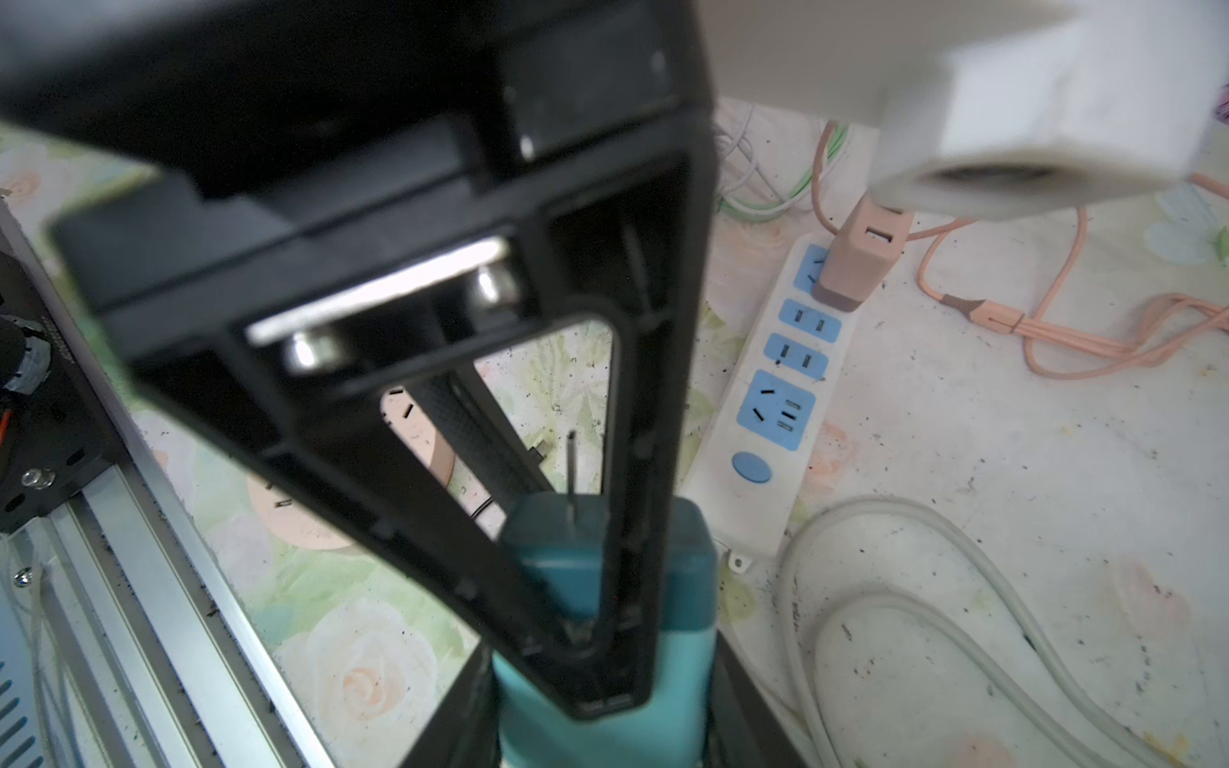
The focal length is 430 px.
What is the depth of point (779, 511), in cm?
21.6
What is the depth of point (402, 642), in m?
0.23
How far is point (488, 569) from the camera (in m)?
0.06
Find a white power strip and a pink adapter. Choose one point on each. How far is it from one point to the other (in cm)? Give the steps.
White power strip: at (778, 399), depth ≈ 23.6 cm
Pink adapter: at (861, 266), depth ≈ 22.0 cm
Gap in the image plane ≈ 7.3 cm
Depth gap = 23.6 - 22.0 = 1.6 cm
Total distance = √(gap in the image plane² + depth gap²) = √(7.3² + 1.6²) = 7.5 cm
